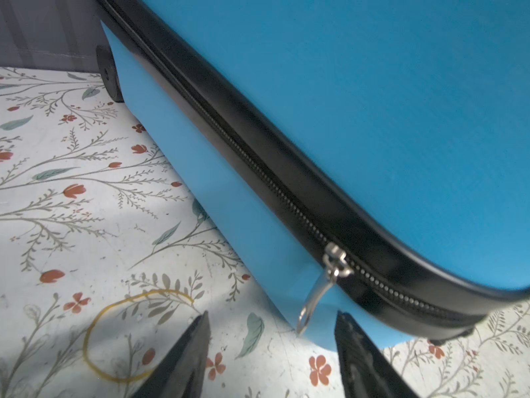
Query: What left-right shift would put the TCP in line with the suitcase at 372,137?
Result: right: 3.0 centimetres
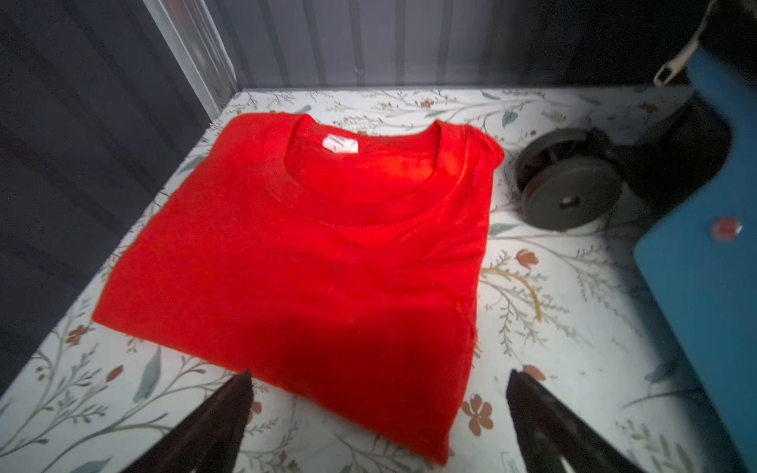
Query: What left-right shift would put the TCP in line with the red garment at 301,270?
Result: left: 5.0 centimetres
